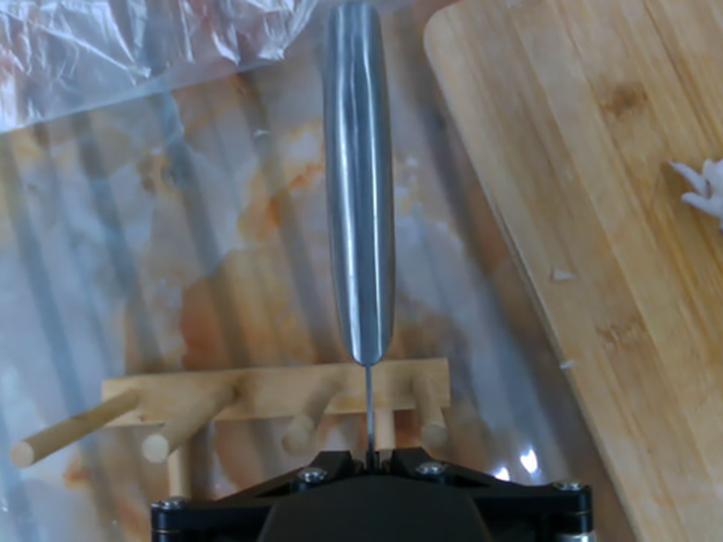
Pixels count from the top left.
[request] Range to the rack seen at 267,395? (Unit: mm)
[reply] Maybe 308 mm.
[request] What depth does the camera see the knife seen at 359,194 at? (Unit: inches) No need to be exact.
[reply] Around 6 in.
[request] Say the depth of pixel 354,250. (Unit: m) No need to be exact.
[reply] It's roughly 0.16 m from the lens.
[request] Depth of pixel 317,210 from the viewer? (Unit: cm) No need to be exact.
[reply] 32 cm, roughly.
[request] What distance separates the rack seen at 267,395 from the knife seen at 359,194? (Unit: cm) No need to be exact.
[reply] Looks like 17 cm.
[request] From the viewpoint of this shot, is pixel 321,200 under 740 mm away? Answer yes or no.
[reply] Yes
